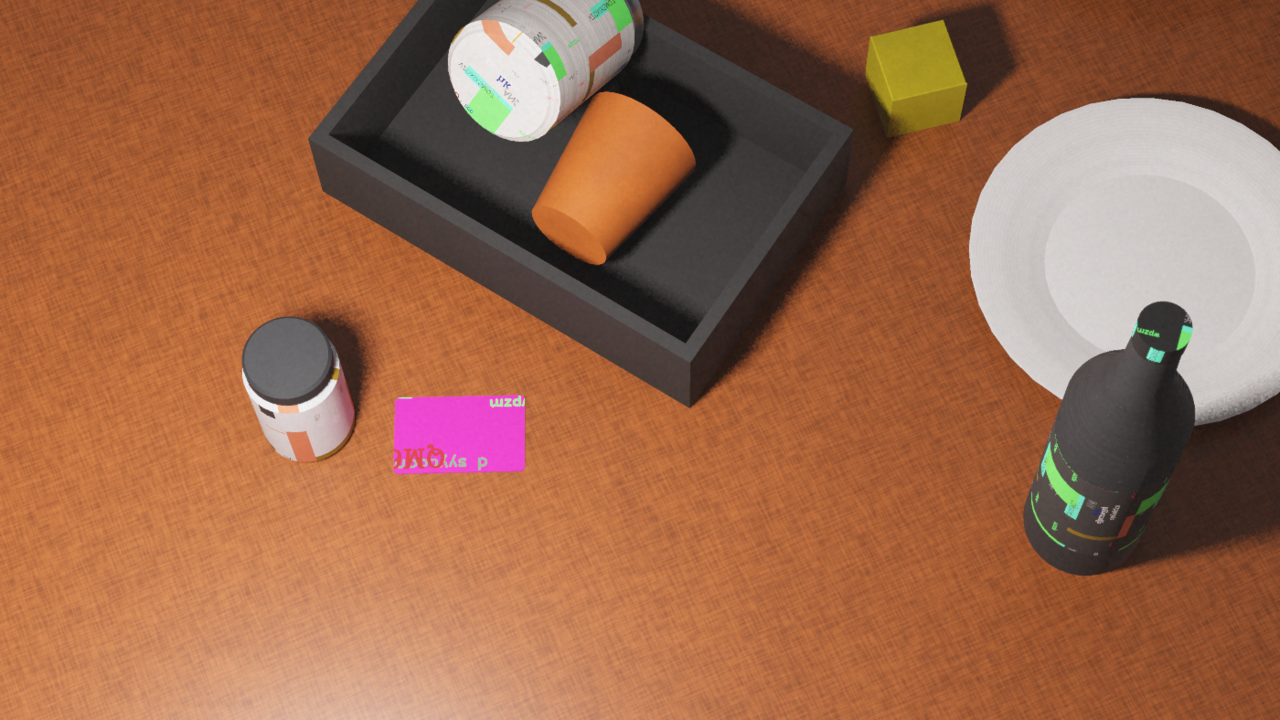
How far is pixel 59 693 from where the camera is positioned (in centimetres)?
157.9

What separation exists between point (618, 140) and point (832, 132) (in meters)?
0.141

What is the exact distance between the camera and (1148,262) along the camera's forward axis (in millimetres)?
1686

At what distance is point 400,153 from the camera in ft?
5.673

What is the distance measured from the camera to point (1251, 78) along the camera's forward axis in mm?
1747

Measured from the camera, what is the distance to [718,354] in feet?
5.387

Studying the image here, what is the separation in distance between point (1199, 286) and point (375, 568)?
580mm

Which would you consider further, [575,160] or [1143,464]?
[575,160]

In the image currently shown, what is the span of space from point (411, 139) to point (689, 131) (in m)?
0.193

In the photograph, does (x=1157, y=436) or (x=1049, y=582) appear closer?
(x=1157, y=436)

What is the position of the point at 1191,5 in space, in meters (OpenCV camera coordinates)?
(0.391, -0.251, 1.771)

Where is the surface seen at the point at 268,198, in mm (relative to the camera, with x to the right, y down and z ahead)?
(-256, -111, 1720)

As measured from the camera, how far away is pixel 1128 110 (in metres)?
1.719

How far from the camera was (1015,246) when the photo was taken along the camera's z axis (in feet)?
5.527

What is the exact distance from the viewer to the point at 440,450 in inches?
64.63

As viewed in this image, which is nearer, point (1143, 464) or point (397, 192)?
point (1143, 464)

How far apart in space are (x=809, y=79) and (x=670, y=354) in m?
0.270
